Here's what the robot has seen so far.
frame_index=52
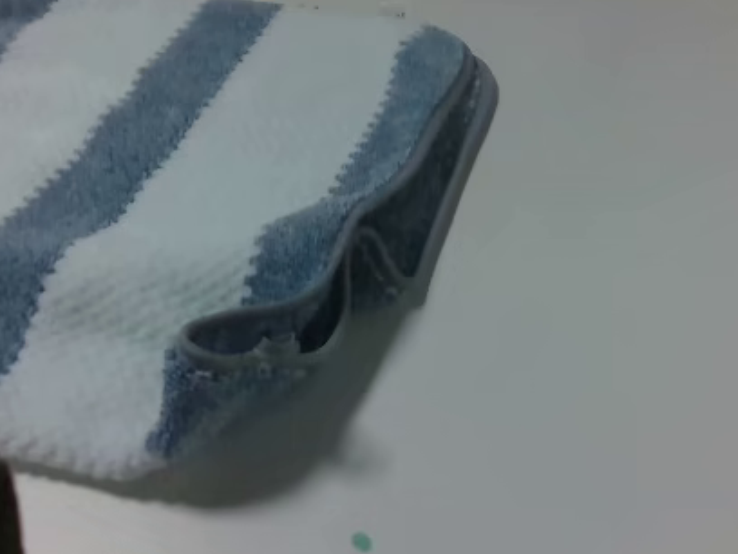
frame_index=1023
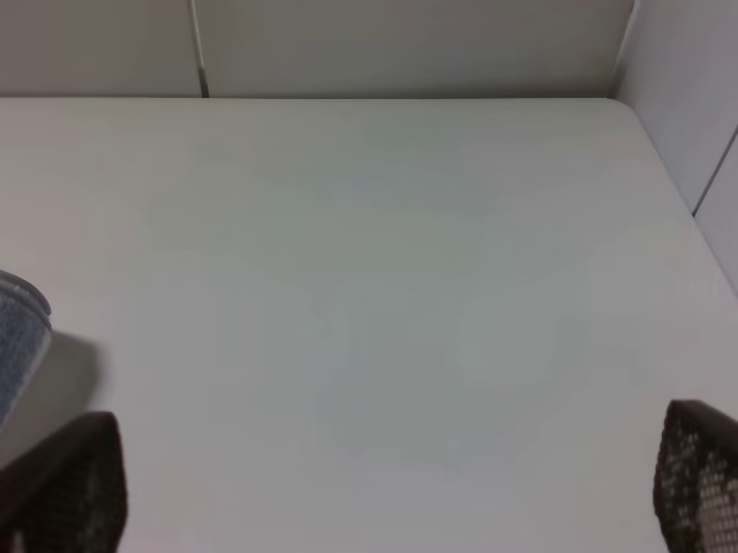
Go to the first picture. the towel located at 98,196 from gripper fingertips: 42.1 cm
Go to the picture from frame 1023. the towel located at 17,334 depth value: 38.1 cm
